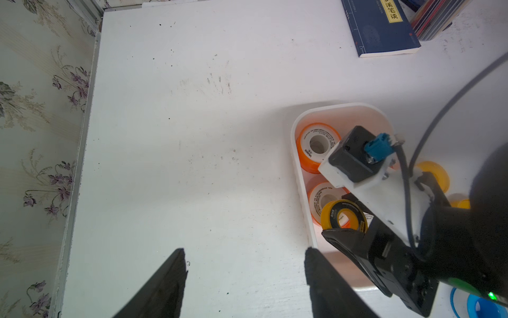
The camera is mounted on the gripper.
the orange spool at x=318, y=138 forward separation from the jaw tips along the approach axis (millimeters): 216
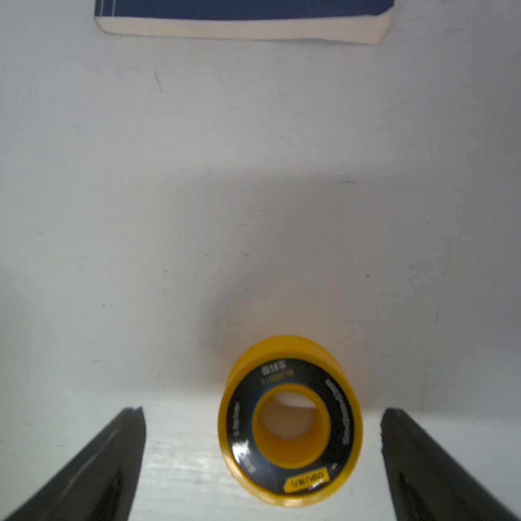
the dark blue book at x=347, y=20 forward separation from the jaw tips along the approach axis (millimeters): 89
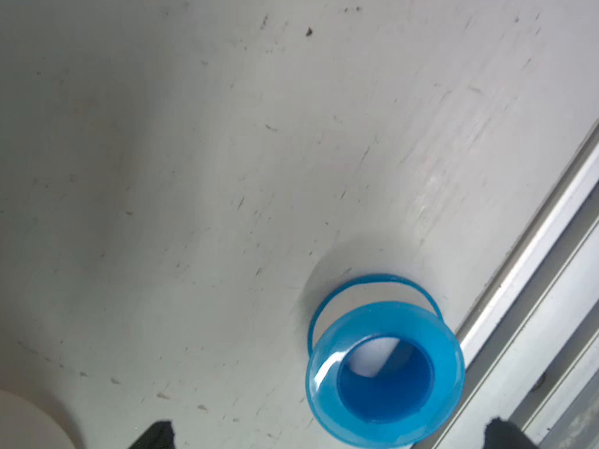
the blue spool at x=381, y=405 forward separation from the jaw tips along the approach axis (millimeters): 34
